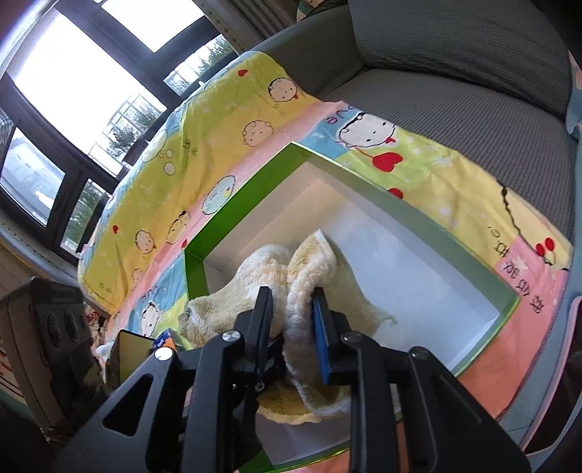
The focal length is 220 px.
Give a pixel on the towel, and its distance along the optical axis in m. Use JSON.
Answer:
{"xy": [309, 269], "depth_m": 0.120}

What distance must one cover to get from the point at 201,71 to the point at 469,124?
125.3cm

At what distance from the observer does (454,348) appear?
4.66 inches

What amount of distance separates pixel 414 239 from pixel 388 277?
0.043 m

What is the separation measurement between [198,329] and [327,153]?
297 millimetres

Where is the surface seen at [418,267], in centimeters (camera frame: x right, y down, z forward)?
(10.7, 2.5, 16.8)

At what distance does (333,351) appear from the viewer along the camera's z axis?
0.076 meters

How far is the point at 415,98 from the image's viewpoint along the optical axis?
0.304m

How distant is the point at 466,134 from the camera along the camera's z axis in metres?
0.212

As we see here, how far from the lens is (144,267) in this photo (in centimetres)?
57.1

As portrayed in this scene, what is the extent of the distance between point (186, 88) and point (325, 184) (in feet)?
3.733

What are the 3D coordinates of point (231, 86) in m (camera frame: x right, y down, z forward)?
(-0.148, -0.366, 0.433)

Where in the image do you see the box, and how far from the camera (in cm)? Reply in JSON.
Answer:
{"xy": [233, 211], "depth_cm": 27.0}

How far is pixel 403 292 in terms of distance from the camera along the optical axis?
6.52 inches

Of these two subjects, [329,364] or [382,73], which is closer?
[329,364]

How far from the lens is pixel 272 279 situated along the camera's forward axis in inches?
5.07

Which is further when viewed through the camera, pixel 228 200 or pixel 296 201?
pixel 296 201

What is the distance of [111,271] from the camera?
54.2 centimetres

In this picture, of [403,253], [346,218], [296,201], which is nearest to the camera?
[403,253]
